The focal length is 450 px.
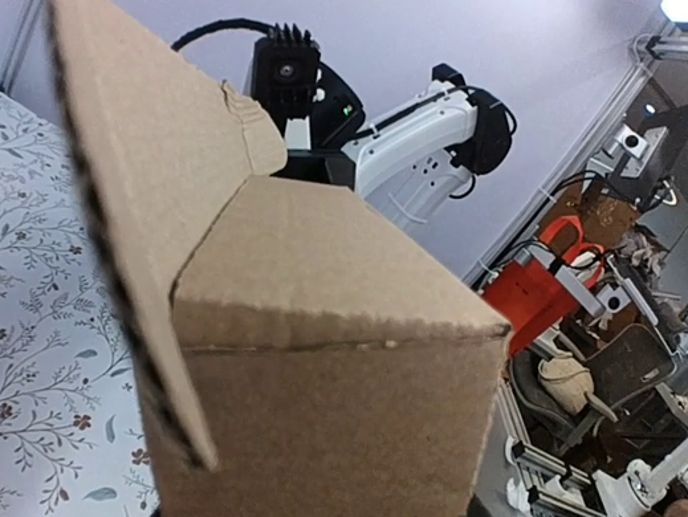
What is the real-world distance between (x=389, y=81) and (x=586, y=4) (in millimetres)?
393

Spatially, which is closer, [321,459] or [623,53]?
[321,459]

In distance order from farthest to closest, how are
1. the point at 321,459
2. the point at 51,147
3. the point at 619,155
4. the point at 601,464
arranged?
the point at 601,464
the point at 619,155
the point at 51,147
the point at 321,459

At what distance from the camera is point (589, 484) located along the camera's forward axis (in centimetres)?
80.3

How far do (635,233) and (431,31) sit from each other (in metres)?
3.892

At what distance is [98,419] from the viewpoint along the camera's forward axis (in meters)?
0.359

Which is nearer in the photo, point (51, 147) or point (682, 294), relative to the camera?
point (51, 147)

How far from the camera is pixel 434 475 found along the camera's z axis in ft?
0.215

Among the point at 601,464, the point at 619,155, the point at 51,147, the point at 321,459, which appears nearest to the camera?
the point at 321,459

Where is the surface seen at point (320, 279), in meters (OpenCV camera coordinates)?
(-0.004, 0.003, 0.068)

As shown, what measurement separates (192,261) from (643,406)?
11.410 ft

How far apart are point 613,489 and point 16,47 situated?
5.104ft

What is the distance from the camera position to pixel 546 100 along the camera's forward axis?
71.1 centimetres

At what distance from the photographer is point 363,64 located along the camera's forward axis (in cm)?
70.5

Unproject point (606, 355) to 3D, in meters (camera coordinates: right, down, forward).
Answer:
(1.479, 0.541, 2.216)

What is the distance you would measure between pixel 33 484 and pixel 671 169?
872 millimetres

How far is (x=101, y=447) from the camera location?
340 mm

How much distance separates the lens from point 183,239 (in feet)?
0.214

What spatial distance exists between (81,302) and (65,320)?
3.7cm

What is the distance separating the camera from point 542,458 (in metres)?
0.761

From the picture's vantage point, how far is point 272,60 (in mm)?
223

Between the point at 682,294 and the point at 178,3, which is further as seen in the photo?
the point at 682,294

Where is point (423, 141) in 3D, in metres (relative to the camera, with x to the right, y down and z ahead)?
(0.082, -0.119, 0.446)
